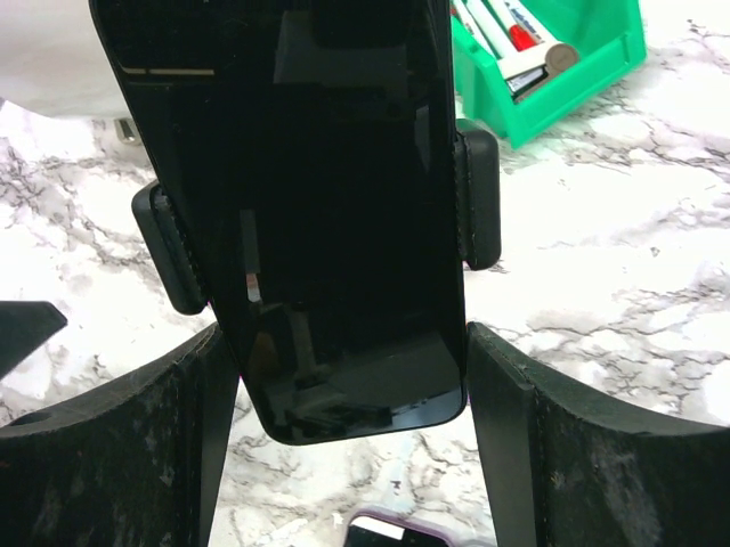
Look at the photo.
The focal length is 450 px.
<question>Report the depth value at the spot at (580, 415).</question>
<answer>roughly 7.2 cm</answer>
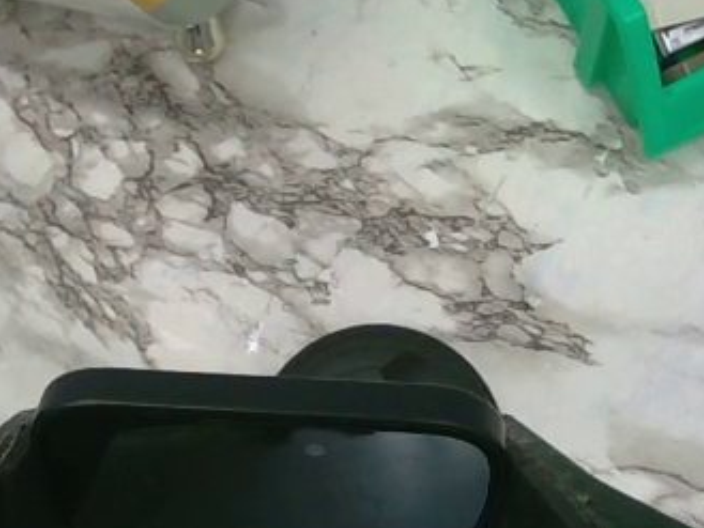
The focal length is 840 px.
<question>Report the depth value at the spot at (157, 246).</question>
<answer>roughly 41.4 cm</answer>
